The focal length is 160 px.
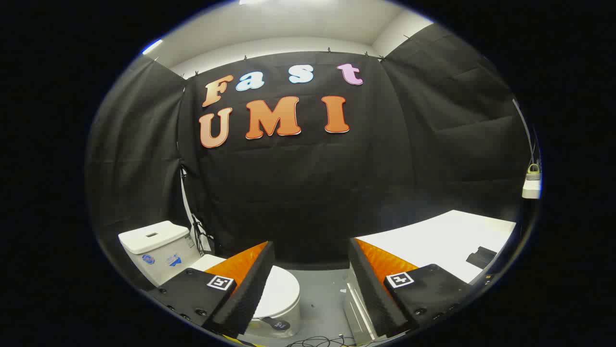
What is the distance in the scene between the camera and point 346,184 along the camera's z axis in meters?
1.030

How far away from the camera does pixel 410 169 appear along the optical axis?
98.7 cm

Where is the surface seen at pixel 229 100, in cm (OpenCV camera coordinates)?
(-68.5, -72.8, 106.3)

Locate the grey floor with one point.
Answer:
[323, 299]

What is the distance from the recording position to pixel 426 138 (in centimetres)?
93.6

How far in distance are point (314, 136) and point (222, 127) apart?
2.511 feet

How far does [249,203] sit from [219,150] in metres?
0.555

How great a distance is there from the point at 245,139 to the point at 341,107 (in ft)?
2.466

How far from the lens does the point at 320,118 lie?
3.307 ft

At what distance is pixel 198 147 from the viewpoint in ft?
3.820

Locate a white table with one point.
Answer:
(442, 241)

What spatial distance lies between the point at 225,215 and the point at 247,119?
3.075 feet

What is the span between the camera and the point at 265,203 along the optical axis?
1.095 metres

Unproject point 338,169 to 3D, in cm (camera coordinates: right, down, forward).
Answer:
(20.1, -3.2, 102.1)

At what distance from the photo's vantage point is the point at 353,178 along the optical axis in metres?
1.023

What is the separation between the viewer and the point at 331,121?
1.005 metres
